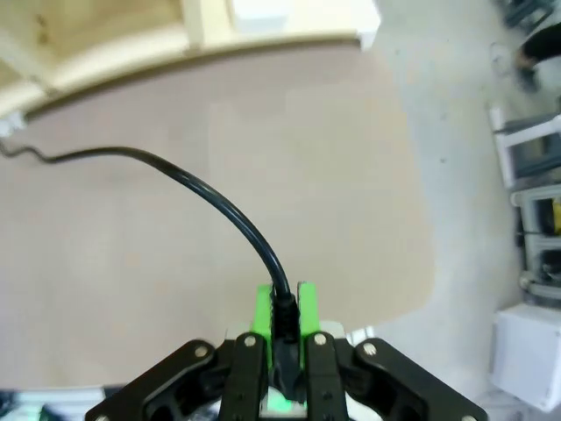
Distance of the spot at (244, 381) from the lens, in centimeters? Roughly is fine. 9 cm from the camera.
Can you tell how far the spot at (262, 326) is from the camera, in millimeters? Its depth is about 116 mm.
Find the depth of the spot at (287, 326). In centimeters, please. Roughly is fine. About 14 cm from the camera.
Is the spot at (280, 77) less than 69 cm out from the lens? yep
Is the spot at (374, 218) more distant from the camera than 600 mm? nope
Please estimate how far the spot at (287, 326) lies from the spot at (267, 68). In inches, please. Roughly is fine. It comes to 15 in.
